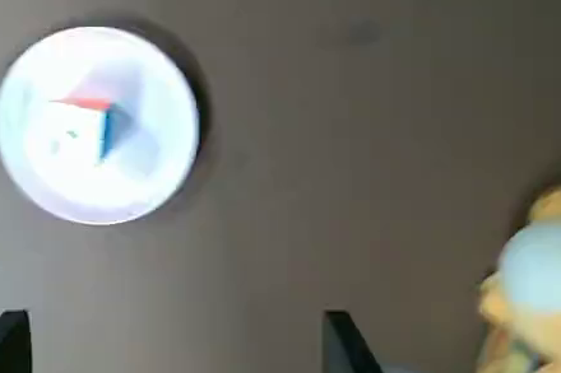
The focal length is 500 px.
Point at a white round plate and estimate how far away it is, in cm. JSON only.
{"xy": [156, 171], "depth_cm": 47.2}
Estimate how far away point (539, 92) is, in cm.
46.8
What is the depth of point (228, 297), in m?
0.505
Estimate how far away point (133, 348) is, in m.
0.516
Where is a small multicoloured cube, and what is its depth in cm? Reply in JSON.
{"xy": [86, 127], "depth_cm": 42.4}
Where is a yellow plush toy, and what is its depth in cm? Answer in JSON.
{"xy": [552, 304], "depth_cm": 38.7}
